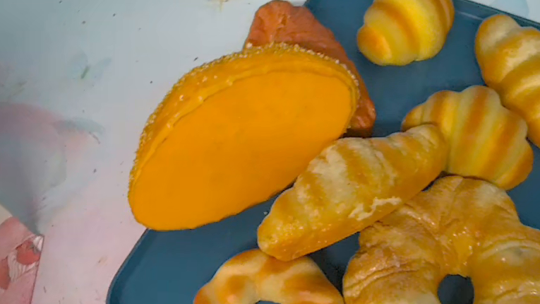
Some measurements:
**Question:** Assuming the axes x right, y down, z forward, what is the location of the bread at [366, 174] in mm relative to the camera?
**Answer:** (53, -4, 299)

